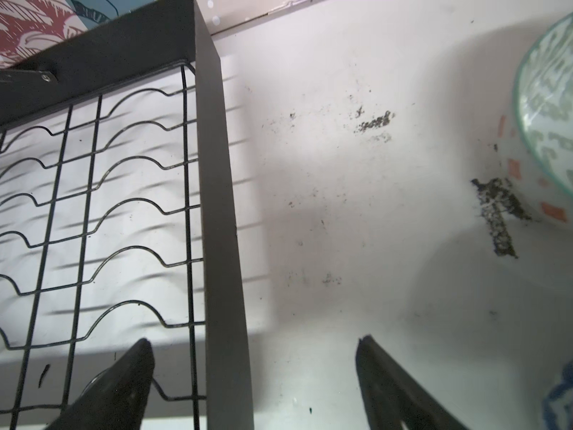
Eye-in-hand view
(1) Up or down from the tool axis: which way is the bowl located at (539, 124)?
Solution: Up.
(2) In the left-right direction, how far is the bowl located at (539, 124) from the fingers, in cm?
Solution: Right: 16.6 centimeters.
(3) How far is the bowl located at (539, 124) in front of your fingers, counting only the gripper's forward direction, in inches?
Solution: ~3.2 inches.
